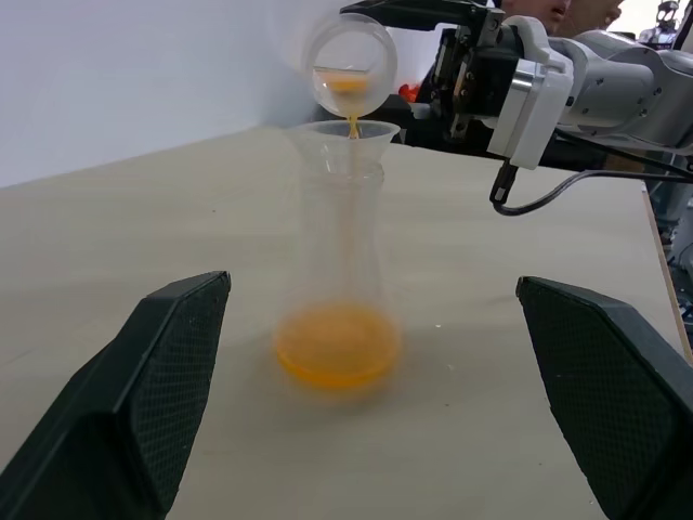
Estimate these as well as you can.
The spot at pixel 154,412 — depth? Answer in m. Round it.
0.06 meters
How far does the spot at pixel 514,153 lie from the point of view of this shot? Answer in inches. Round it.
9 inches
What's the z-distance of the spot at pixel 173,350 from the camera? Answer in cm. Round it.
7 centimeters
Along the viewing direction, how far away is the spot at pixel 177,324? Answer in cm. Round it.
7 centimeters
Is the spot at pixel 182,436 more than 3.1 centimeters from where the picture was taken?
Yes
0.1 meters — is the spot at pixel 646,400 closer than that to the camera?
Yes
